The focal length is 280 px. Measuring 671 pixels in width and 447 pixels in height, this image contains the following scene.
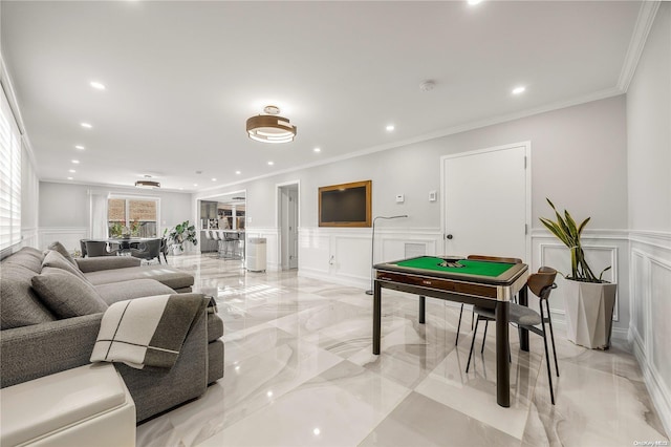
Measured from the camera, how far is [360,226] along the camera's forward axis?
5098mm

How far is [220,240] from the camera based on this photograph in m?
10.1

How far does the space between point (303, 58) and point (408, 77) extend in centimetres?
99

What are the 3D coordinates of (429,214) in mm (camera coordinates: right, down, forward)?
(1408, -134, 4184)

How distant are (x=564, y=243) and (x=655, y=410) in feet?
5.16

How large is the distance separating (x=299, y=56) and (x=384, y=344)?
267cm

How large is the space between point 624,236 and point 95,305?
4.45m

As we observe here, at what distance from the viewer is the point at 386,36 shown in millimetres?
2041

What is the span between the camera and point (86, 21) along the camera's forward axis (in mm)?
1877

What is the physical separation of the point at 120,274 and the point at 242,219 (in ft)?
29.0

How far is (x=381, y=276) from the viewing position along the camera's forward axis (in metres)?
2.47

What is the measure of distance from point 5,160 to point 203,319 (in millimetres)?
2534

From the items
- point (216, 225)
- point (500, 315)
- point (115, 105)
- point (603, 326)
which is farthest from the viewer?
point (216, 225)

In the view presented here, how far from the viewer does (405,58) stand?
2.30m

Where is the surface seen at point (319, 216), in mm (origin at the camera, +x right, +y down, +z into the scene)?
(-340, -143, 5832)

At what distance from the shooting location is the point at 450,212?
12.9 ft

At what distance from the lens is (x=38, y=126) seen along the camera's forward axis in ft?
12.6

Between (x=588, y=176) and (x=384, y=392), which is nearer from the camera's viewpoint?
(x=384, y=392)

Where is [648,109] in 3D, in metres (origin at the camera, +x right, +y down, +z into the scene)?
(2.33, -0.85, 2.07)

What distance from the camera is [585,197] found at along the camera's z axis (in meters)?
2.98

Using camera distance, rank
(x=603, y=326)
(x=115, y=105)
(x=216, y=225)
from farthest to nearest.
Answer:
(x=216, y=225) → (x=115, y=105) → (x=603, y=326)

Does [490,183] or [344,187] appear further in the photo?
[344,187]

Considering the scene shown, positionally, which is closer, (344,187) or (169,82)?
(169,82)
